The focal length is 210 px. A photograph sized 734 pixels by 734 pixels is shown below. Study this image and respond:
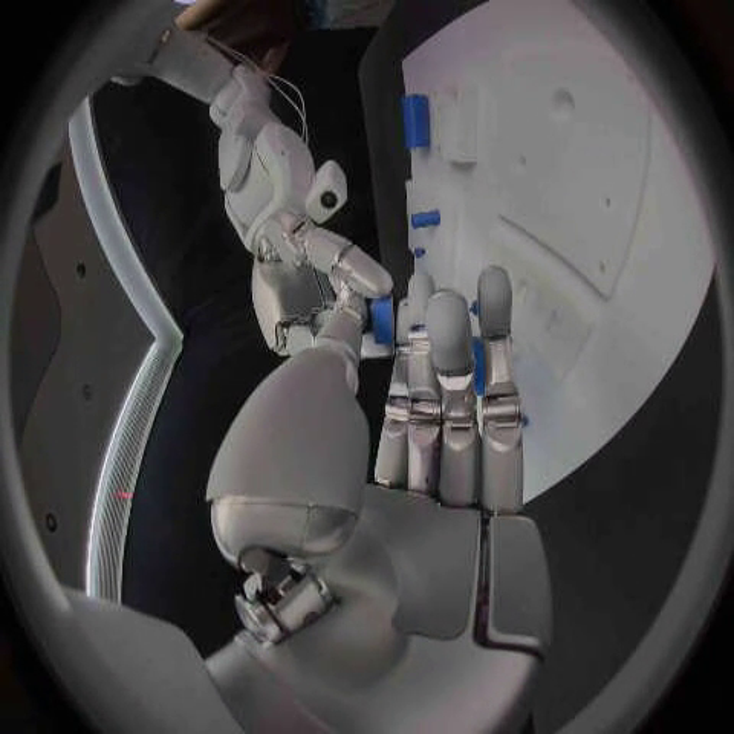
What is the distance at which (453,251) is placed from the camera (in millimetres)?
235

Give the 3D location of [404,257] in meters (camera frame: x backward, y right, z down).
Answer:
(-0.483, 0.086, -0.217)

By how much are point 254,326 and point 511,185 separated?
136.2cm

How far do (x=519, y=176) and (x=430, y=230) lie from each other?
16.8 centimetres

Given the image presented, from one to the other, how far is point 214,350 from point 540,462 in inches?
60.60

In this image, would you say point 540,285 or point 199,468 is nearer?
point 540,285

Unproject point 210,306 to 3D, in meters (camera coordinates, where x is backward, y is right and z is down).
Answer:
(-1.350, -1.280, -0.388)

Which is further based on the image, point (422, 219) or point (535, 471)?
point (422, 219)

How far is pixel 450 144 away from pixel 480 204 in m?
0.056

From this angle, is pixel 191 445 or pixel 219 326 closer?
pixel 191 445

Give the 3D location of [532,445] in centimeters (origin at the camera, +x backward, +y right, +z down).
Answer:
(-16.3, 16.3, 6.3)

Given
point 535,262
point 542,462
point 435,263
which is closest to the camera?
point 535,262

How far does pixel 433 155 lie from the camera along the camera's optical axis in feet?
0.692

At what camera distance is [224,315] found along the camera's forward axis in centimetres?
135.4

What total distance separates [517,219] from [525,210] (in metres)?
0.010

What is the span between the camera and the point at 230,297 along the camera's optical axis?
136.2cm

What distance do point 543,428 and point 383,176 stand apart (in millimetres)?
560

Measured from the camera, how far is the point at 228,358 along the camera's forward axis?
1060mm

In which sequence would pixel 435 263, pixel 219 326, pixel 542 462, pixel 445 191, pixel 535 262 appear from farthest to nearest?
pixel 219 326
pixel 435 263
pixel 445 191
pixel 542 462
pixel 535 262

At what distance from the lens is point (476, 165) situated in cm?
14.9

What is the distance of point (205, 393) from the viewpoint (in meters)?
0.931

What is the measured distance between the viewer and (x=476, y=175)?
0.504 feet

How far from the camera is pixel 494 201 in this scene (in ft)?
0.471
